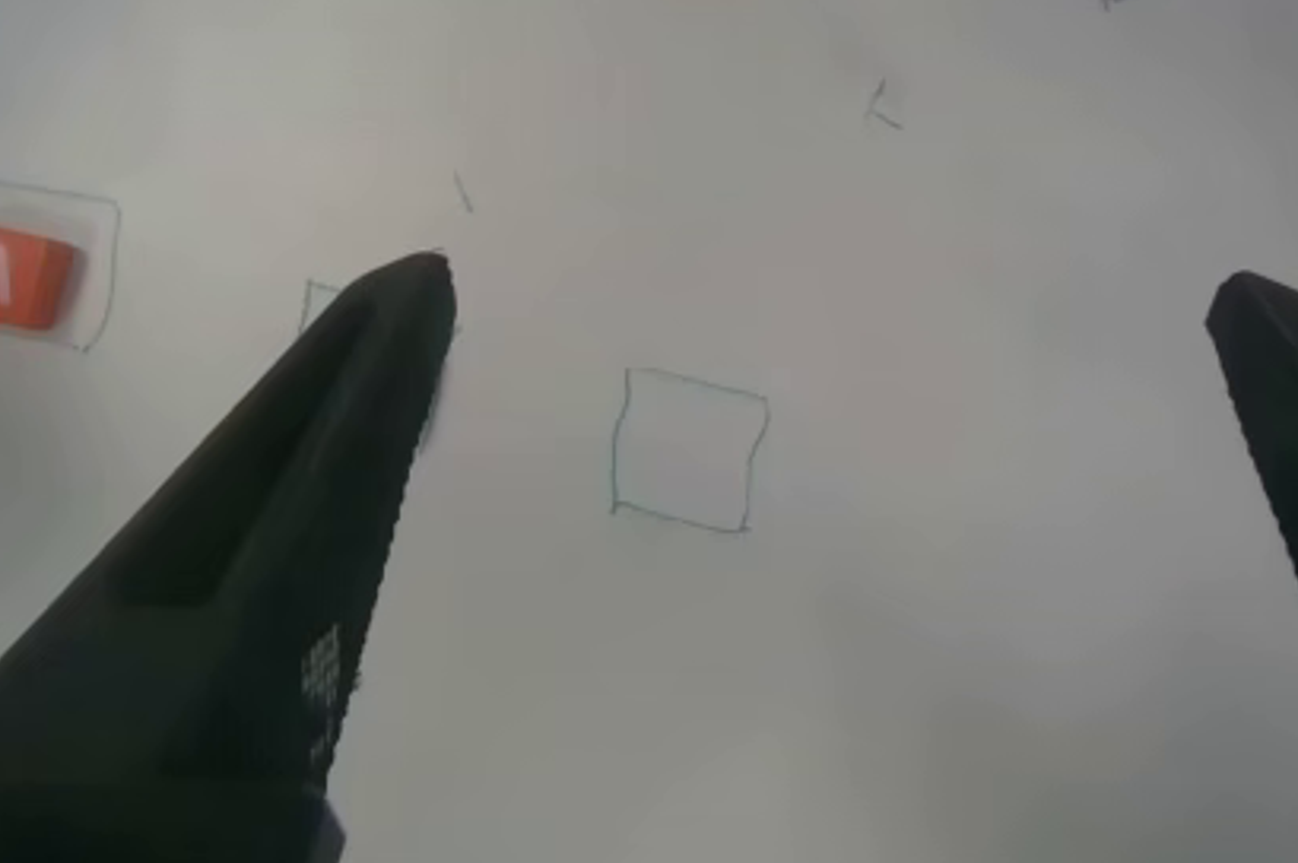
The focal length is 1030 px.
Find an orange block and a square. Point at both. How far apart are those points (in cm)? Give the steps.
Orange block: pixel (1, 283), depth ≈ 32.1 cm
Square: pixel (690, 423), depth ≈ 35.2 cm
Offset in the image plane ≈ 22.0 cm
Depth offset = 35.2 - 32.1 = 3.1 cm
Straight-line distance = √(offset in the image plane² + depth offset²) = √(22.0² + 3.1²) = 22.2 cm
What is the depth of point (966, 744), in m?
0.353
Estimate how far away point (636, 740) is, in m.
0.344
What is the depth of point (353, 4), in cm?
35.1
